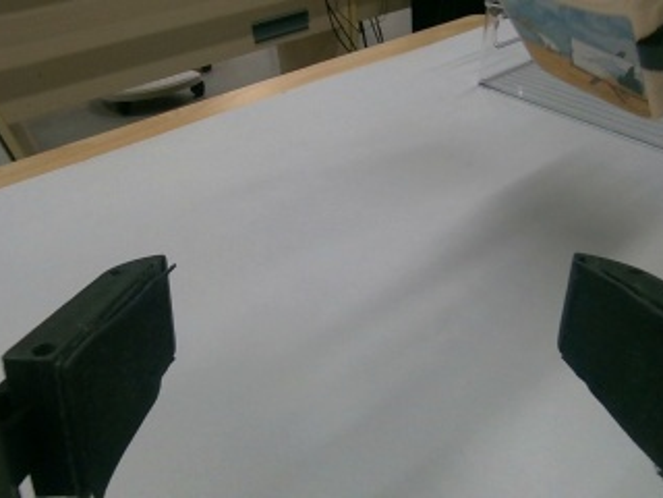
Hey, which is nearer the camera, pixel x=635, y=424 or the phone case near x=593, y=52? -> Pixel x=635, y=424.
Is pixel x=318, y=25 nearer to the point the photo was taken from than pixel x=9, y=289? -> No.
In the actual world, pixel x=342, y=301 is how far from the phone case near x=593, y=52? -> 17 centimeters.
What's the 3D distance pixel x=77, y=277 to pixel x=9, y=289? -> 4 centimeters.
